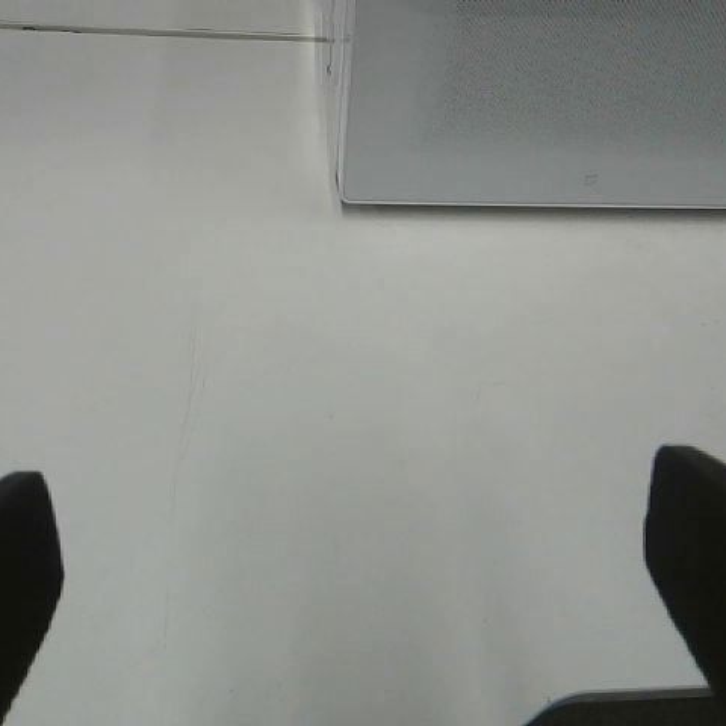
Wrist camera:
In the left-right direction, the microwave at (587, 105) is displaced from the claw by 15.4cm right.
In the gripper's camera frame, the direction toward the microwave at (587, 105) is up.
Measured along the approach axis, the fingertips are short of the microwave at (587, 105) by 40.0cm.
